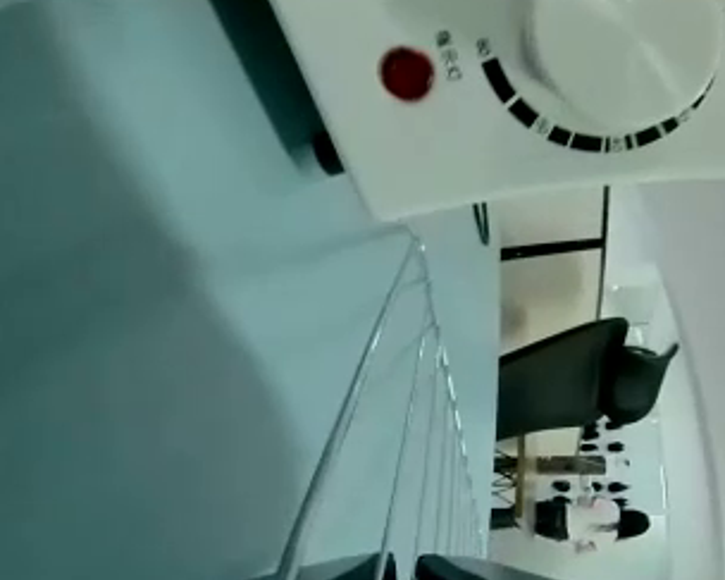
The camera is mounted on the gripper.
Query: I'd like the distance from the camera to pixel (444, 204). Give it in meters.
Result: roughly 0.10 m
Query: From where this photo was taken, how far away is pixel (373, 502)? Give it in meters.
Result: roughly 0.14 m
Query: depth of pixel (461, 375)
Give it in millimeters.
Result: roughly 304 mm
